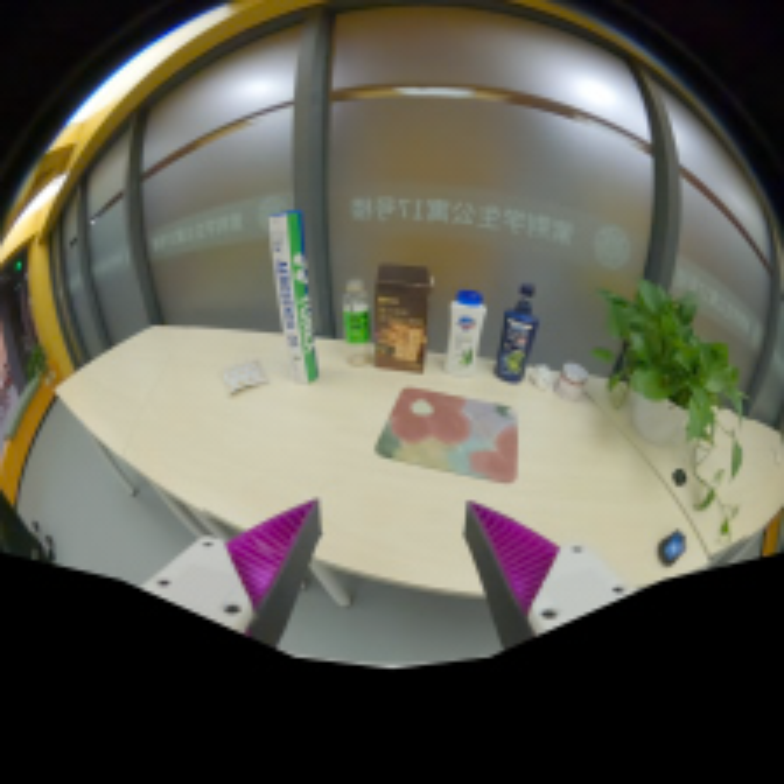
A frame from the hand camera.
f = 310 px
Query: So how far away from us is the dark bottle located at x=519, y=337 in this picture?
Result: Roughly 25.0 inches.
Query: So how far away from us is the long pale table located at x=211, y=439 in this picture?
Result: Roughly 21.7 inches.
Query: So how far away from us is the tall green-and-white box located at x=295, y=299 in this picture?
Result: Roughly 22.3 inches.
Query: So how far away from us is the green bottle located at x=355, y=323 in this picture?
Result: Roughly 27.2 inches.
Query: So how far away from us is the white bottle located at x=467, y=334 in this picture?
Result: Roughly 26.1 inches.
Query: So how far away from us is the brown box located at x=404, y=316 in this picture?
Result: Roughly 25.7 inches.
